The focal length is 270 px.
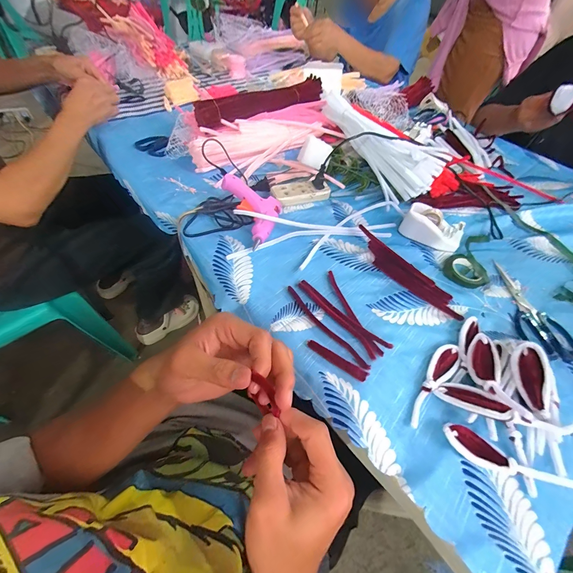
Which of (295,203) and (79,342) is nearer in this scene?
(295,203)

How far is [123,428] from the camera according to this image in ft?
0.958

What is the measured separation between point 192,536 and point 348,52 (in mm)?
1300

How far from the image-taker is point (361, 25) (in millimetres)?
1061

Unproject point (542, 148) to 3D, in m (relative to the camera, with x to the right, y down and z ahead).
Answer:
(0.735, -0.395, 0.788)

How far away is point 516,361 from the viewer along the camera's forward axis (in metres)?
0.315

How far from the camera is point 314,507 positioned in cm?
19.4

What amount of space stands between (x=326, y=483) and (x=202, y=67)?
1145 millimetres

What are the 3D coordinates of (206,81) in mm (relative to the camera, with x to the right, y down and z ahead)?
(-243, -623, 835)

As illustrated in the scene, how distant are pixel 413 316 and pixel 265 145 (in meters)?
0.442

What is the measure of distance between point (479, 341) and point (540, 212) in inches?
16.81

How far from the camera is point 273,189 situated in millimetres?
509

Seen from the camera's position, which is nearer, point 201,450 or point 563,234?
point 201,450

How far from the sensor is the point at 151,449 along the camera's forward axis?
15.27 inches

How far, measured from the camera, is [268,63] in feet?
3.171

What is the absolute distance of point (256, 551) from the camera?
0.615 ft

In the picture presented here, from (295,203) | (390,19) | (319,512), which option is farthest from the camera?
(390,19)

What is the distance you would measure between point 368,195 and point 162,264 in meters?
0.665

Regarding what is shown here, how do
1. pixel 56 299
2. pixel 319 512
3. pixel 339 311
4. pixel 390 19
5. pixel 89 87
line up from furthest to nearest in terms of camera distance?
pixel 390 19, pixel 56 299, pixel 89 87, pixel 339 311, pixel 319 512

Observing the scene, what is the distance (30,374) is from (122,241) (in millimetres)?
714

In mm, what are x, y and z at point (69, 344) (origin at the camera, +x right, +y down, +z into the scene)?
(-858, 228, 1087)

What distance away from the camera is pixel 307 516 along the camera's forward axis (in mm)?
192

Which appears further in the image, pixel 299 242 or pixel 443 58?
pixel 443 58
